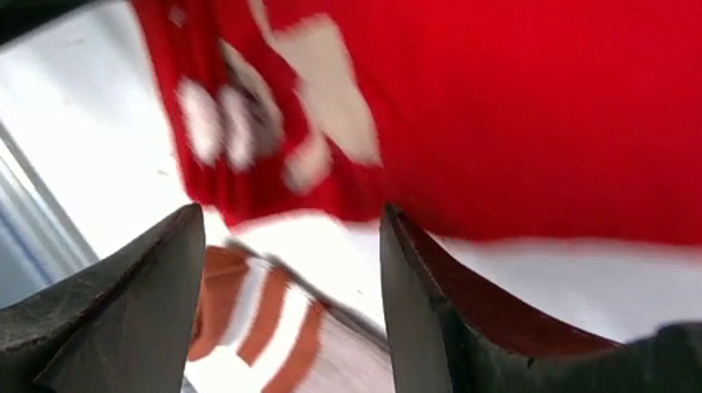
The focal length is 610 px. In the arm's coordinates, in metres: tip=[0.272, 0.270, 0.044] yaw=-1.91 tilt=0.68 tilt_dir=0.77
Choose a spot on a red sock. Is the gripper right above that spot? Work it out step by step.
Red sock: pixel (531, 39)
Spot straight below the gripper: (342, 175)
Gap right in the picture ≈ 0.041 m
Gap up in the picture ≈ 0.048 m
Picture right, in the arm's axes = (cos(yaw), sin(yaw)) = (cos(-1.91), sin(-1.91)) = (-0.333, -0.943)
Picture up, in the arm's axes = (-sin(yaw), cos(yaw)) = (0.943, -0.333)
Move = gap right · picture right + gap up · picture up = 0.041 · (-0.333, -0.943) + 0.048 · (0.943, -0.333) = (0.032, -0.055) m
Goal = tip + move = (0.272, 0.270) + (0.032, -0.055) = (0.304, 0.215) m
Distance to move = √(0.032² + (-0.055)²) = 0.064 m
Lined up (within 0.02 m)? 0.064 ≥ 0.02, so no
